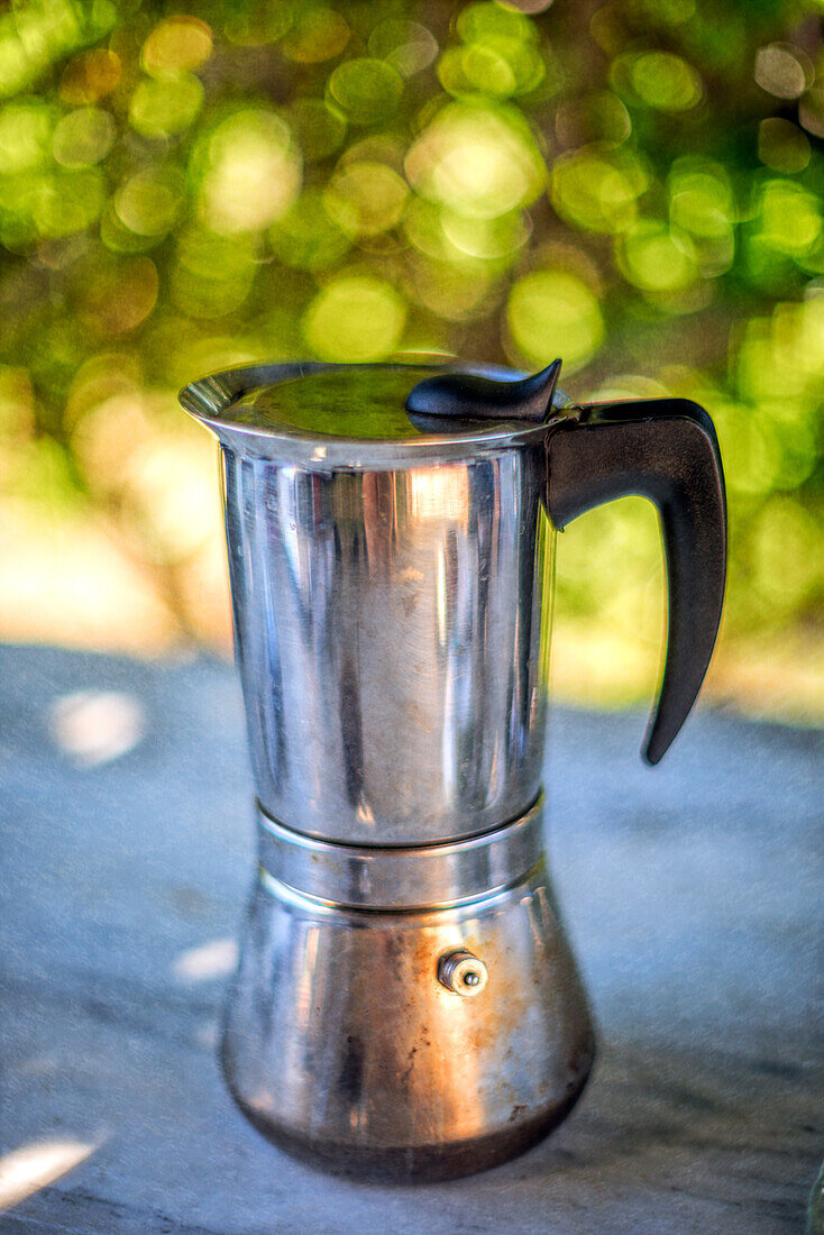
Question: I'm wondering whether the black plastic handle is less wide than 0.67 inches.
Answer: No.

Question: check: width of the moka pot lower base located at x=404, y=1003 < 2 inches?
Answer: No.

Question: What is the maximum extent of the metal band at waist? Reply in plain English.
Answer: 2.8 inches or so.

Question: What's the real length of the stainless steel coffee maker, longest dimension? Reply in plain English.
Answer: Probably 8.0 inches.

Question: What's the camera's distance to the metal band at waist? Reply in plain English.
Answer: It's about 16.5 inches away.

